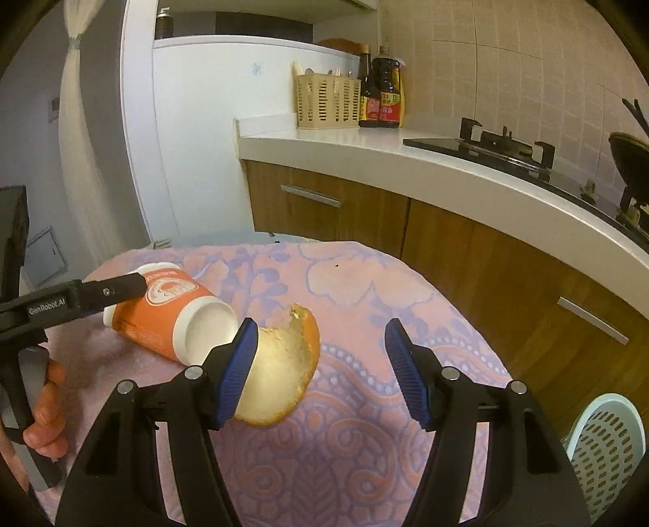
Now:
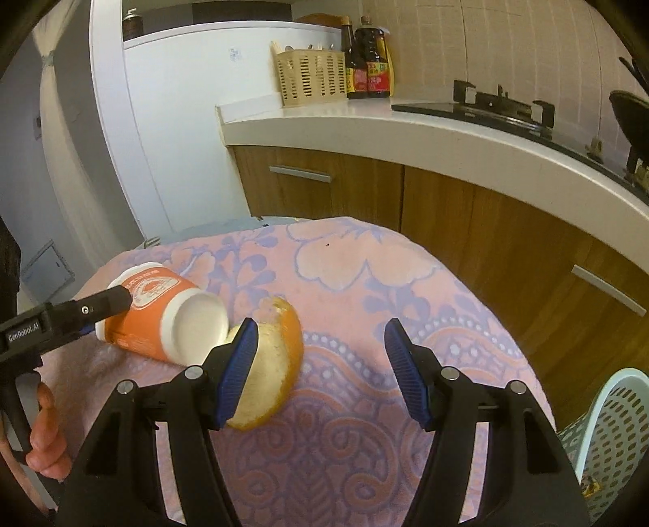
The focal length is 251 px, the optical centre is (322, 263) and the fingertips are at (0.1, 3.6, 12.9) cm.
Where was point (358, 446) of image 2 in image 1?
[362, 444]
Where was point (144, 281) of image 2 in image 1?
[161, 280]
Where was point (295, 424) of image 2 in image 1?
[303, 423]
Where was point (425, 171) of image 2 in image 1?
[429, 205]
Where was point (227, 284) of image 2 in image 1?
[240, 292]
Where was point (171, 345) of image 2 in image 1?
[182, 346]
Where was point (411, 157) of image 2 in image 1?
[416, 191]
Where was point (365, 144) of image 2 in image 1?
[374, 174]
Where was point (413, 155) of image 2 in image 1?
[418, 188]
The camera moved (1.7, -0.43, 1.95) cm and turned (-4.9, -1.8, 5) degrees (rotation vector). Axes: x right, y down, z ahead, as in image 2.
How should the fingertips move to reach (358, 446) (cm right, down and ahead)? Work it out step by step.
In image 1: (362, 444)
Lens distortion: large, but it has little effect on this depth
With the camera's turn undone = (362, 444) rotated by (4.9, 1.8, -5) degrees = (382, 410)
Parallax in y = 410 - 446 = -36 px
Pixels from centre = 410 - 263 = 147 px
Depth = (focal length · move down - pixels from centre · move ahead) / parallax = (251 · (-0.43) - 147 · 1.95) / (-36) = (-107.93 - 286.65) / (-36) = -394.58 / (-36) = 11.0 cm
Right of the camera ≈ 2.0 cm
Down from the camera ≈ 10.1 cm
From the fingertips = (right, down, depth) - fingertips = (2.0, 10.1, 11.0) - (0.1, 3.6, 12.9) = (1.9, 6.5, -1.9) cm
Between the fingers? no
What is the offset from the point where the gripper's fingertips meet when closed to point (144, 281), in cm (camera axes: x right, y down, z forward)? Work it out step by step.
In image 1: (161, 280)
Lens distortion: too large to triangulate
Depth ≈ 15.7 cm
Right of the camera ≈ -13.8 cm
Down from the camera ≈ 1.4 cm
From the fingertips = (right, down, depth) - fingertips = (-13.8, 1.4, 15.7) - (0.1, 3.6, 12.9) = (-13.9, -2.2, 2.8) cm
Between the fingers? no
